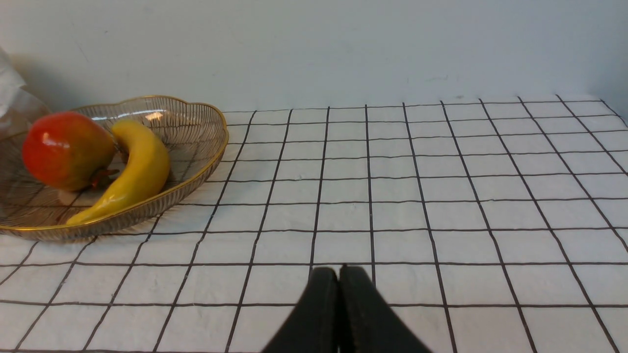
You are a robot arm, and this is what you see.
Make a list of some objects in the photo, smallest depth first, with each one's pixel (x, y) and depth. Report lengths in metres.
yellow banana: [146, 172]; 0.411 m
clear plastic bag: [19, 108]; 0.474 m
brown wire basket: [196, 136]; 0.515 m

